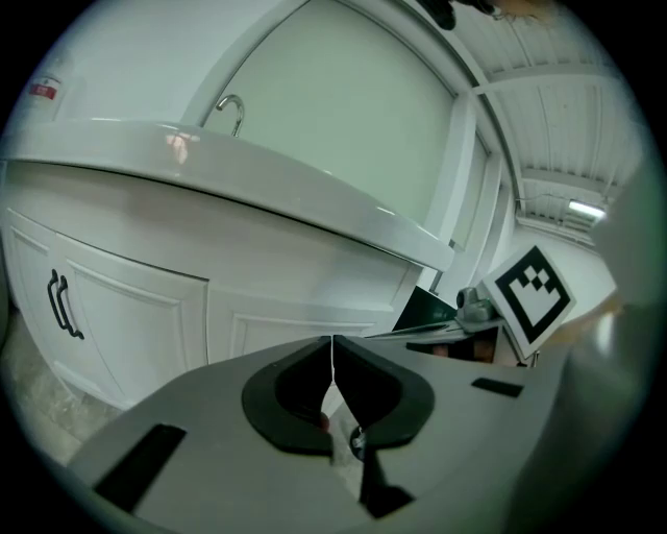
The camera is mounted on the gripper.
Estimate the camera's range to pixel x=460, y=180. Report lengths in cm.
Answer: 91.5 centimetres.
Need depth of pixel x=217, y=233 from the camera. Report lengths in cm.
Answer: 13.6 centimetres.
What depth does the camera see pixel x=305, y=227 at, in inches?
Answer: 6.7 inches.
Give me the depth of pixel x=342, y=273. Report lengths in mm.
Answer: 210 millimetres.
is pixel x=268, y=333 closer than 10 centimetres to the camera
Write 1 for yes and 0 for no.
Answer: 0
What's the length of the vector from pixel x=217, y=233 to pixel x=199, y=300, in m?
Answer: 0.081 metres.
